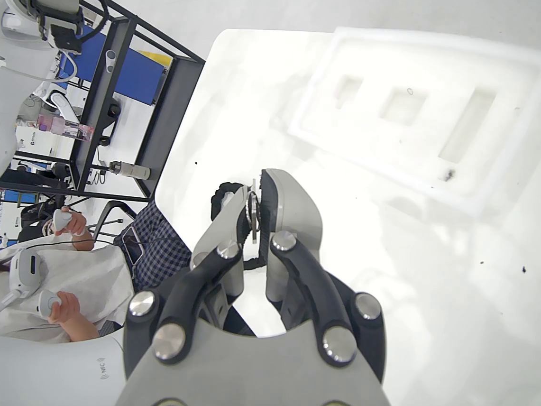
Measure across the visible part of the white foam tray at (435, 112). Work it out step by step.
Actual size: about 20.4 cm
Edge pixels: (388, 177), (451, 35)
Size in pixels = sqrt((451 - 388)^2 + (177 - 35)^2) = 155 px
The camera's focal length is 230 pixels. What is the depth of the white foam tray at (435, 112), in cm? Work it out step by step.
Depth = focal length * actual size / size in pixels = 230 * 20.4 / 155 = 30.3 cm
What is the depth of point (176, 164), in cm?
71.7
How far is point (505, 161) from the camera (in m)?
0.234
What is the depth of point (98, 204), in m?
2.639
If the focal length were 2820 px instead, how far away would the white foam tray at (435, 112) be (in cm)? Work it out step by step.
Depth = focal length * actual size / size in pixels = 2820 * 20.4 / 155 = 371.1 cm
